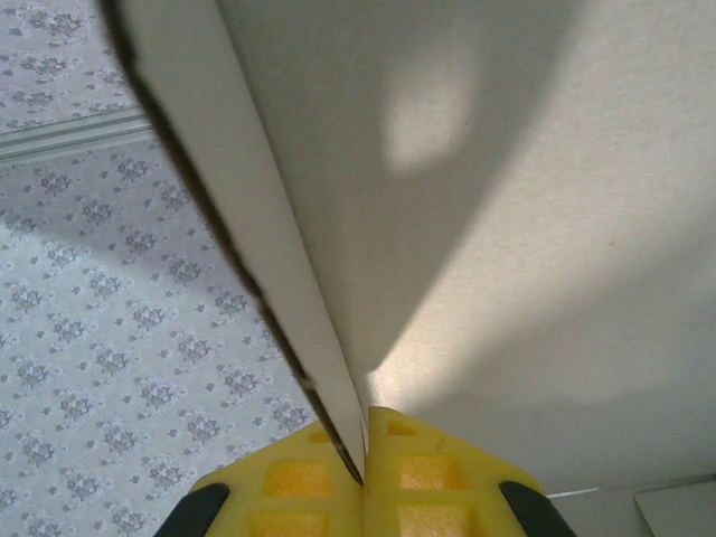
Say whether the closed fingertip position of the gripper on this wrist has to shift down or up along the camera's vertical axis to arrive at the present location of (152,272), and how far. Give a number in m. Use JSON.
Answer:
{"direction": "up", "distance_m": 0.030}

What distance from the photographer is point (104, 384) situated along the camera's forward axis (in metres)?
0.65

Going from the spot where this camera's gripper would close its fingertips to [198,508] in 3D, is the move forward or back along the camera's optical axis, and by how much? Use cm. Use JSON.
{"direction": "back", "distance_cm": 3.4}

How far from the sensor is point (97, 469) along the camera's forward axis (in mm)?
640

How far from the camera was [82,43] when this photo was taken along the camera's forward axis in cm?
50.2

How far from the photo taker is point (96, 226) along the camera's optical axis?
26.62 inches

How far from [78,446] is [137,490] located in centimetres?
11.1

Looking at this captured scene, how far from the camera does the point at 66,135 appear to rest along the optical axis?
672mm

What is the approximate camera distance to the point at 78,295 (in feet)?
2.19

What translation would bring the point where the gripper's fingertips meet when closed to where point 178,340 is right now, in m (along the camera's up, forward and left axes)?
(-0.071, 0.554, 0.270)

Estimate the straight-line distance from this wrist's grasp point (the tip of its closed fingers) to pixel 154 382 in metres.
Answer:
0.64

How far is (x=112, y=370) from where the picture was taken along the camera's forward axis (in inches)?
25.65

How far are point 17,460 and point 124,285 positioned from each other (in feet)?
1.00

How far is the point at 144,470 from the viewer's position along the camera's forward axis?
2.078 ft

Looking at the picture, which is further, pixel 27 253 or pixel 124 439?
pixel 27 253

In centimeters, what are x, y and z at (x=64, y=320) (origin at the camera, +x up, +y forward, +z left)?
(-7.9, 66.6, 45.4)

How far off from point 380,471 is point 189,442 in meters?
0.66

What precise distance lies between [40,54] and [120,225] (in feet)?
0.81

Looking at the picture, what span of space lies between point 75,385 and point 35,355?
0.08 meters

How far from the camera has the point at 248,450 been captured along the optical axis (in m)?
0.62

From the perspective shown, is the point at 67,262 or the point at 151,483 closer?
the point at 151,483

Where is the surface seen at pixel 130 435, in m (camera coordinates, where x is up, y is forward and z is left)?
(-0.246, 0.640, 0.339)

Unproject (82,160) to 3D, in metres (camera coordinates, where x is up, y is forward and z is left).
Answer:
(0.173, 0.688, 0.441)

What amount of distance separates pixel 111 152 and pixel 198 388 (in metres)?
0.40
